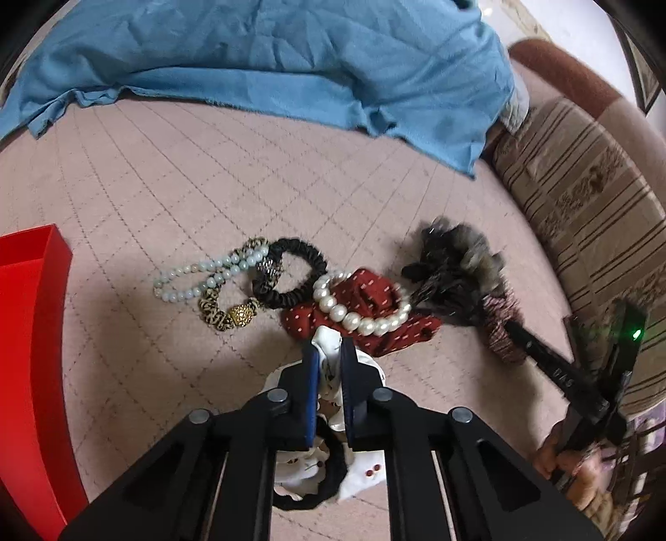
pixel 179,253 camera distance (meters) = 0.152
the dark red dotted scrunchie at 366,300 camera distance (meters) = 0.144
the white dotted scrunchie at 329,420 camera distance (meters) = 0.106
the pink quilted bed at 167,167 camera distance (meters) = 0.179
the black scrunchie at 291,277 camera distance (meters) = 0.178
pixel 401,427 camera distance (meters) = 0.062
